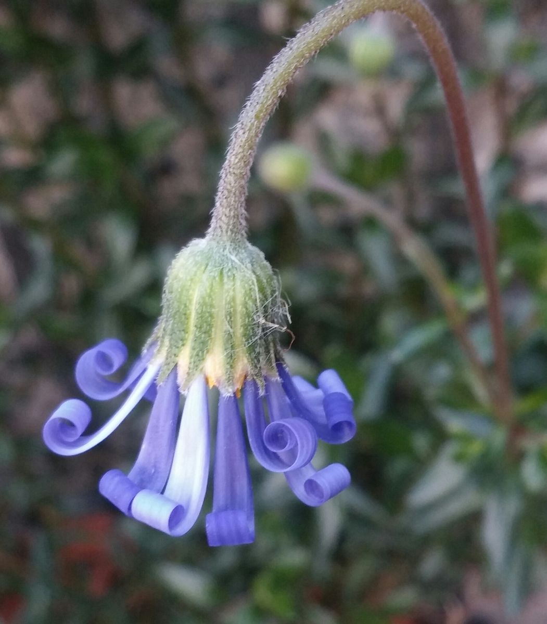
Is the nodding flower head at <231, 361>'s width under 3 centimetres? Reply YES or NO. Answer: YES
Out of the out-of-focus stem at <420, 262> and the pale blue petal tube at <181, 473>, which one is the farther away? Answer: the out-of-focus stem
